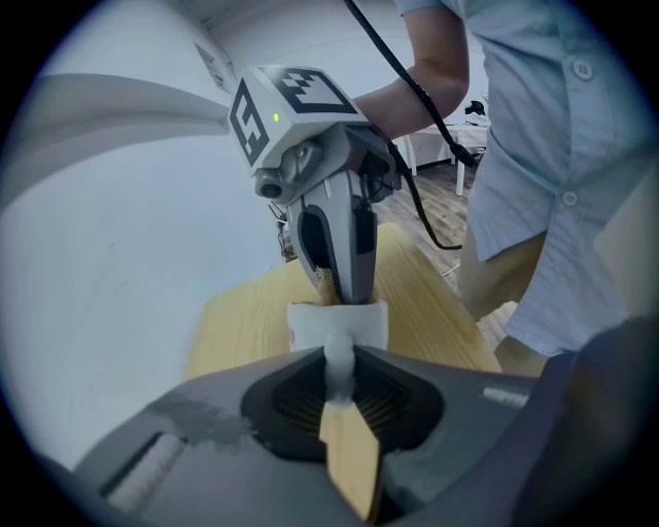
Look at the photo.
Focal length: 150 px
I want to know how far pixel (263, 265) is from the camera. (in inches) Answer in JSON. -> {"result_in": 36.1}
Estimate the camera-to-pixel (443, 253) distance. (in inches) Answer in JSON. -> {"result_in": 39.1}
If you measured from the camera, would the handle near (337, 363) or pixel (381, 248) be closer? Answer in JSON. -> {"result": "handle near (337, 363)"}
